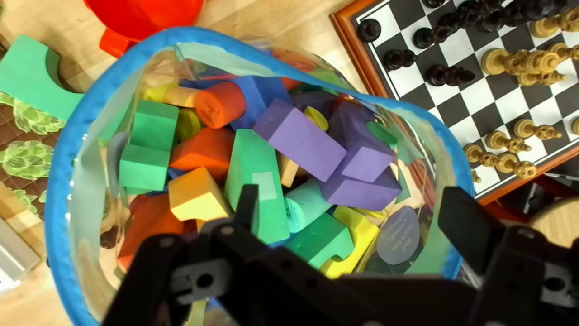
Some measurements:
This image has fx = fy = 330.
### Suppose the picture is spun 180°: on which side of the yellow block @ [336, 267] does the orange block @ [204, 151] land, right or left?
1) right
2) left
1)

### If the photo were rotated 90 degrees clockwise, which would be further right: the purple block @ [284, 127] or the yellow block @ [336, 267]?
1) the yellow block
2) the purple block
2)

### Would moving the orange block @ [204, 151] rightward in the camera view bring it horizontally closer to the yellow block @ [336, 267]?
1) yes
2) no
1)

